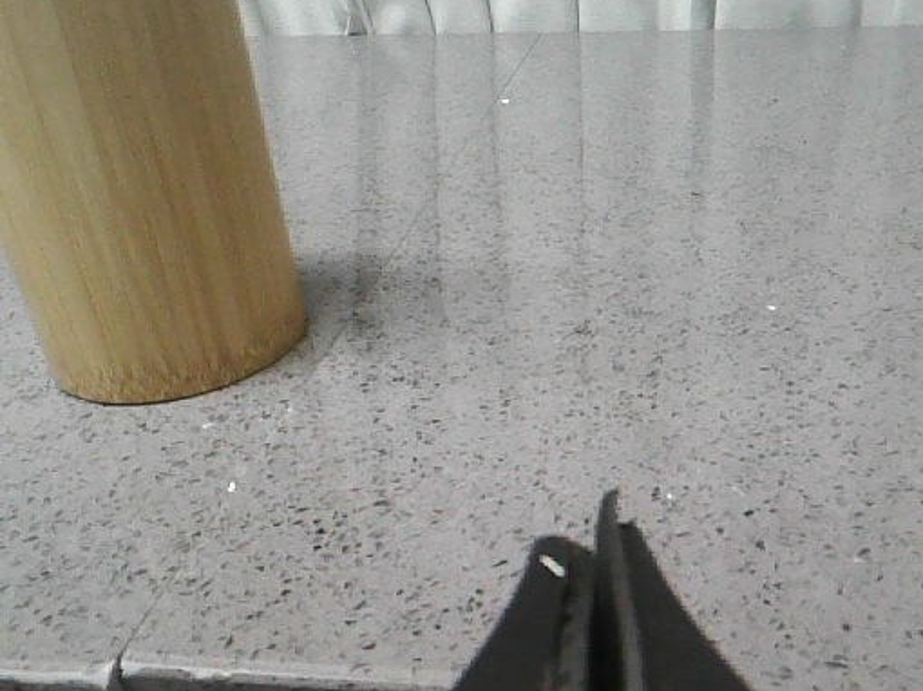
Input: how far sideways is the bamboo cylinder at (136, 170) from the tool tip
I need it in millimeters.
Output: left by 120
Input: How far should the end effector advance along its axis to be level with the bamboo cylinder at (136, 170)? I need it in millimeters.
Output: 143
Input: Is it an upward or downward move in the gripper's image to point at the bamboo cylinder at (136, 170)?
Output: up
